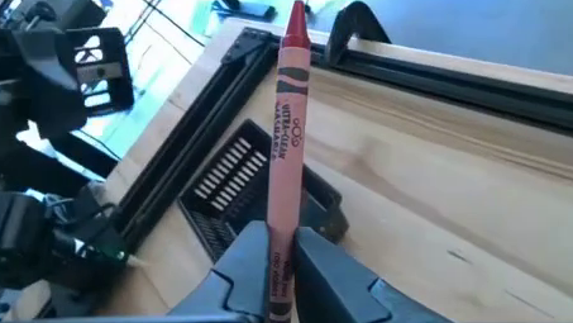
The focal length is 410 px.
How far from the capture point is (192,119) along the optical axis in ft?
1.774

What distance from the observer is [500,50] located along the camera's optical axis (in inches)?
55.24

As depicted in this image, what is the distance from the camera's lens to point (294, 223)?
0.329 feet

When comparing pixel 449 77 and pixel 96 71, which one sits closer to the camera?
pixel 96 71

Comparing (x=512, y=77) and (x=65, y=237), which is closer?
(x=512, y=77)

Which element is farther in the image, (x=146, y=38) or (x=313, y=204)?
(x=146, y=38)

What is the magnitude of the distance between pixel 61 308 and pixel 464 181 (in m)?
0.470

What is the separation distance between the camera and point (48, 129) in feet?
0.677

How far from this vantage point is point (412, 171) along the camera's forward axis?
1.121 feet

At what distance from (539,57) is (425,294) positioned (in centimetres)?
128.4

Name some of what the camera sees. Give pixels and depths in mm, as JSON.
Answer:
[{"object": "table", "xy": [472, 177], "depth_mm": 311}, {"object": "red crayon", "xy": [285, 133], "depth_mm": 95}]

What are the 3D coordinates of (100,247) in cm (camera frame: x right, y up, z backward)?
(-22.8, -10.5, -48.1)

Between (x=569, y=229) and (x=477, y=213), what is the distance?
5.3 centimetres

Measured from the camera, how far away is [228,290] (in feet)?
0.220

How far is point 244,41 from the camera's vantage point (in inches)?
21.66

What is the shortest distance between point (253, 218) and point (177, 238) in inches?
4.30

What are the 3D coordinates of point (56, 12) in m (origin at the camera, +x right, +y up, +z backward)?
(-0.434, 0.282, -0.740)

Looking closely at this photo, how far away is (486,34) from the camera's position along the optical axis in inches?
57.66
